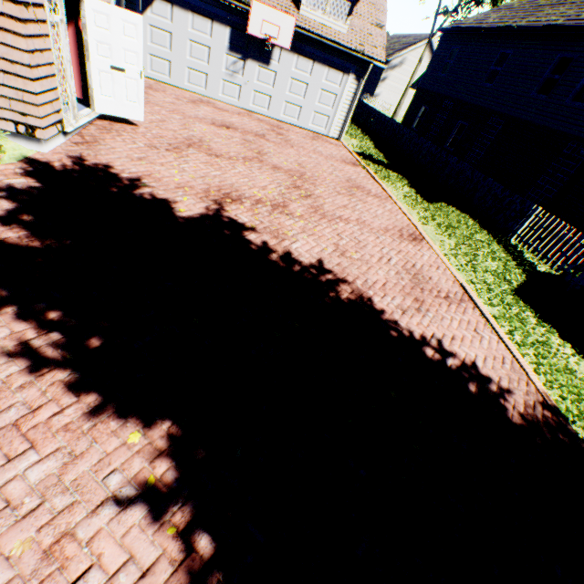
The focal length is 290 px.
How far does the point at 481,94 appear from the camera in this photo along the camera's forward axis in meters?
16.8

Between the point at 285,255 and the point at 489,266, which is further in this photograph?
the point at 489,266

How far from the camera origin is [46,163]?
5.57 metres

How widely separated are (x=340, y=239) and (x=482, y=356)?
3819 mm

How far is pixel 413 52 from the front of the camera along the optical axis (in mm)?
42250

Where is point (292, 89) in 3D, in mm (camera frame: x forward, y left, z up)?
(13430, -21, 9296)

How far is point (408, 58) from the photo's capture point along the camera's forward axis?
4266cm

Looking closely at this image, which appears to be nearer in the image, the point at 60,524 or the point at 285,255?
the point at 60,524

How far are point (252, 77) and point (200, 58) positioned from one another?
7.29 ft

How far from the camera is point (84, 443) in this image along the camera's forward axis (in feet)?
9.34

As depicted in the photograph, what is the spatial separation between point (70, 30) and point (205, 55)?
7.07 metres

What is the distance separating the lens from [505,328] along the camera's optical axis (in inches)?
265

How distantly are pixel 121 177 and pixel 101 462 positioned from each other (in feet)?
17.8

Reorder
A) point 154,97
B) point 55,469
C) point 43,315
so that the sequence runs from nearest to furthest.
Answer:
point 55,469, point 43,315, point 154,97

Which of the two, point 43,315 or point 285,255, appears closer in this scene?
point 43,315

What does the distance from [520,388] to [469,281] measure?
3.14 metres

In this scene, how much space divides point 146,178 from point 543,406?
8.96 meters

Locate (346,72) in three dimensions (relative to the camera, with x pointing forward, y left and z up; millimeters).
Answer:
(13242, -2462, 9952)

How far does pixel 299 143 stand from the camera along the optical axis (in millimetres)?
12320

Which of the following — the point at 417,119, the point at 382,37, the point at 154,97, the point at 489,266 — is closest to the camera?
the point at 489,266

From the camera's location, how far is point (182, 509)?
2754 mm

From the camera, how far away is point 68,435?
2.85 metres

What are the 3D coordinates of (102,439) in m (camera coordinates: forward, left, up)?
(2.92, 1.89, -1.47)
